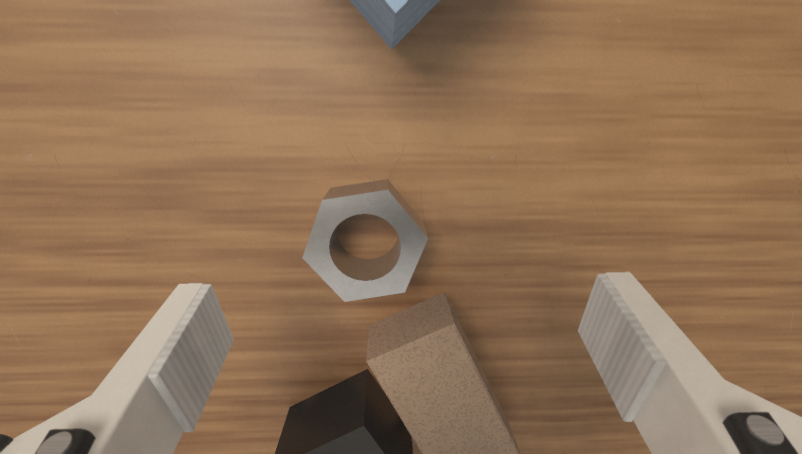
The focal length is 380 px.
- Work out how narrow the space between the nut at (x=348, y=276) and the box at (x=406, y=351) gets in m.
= 0.017
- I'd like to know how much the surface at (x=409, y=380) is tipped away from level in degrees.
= 0
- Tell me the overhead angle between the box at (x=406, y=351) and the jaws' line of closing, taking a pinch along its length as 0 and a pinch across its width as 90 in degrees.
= 66
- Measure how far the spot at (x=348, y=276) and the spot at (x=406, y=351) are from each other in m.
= 0.035
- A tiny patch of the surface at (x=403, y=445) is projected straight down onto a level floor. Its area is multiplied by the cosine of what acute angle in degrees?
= 90
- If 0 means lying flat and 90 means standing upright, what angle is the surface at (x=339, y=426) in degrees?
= 90
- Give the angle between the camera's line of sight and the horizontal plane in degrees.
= 72
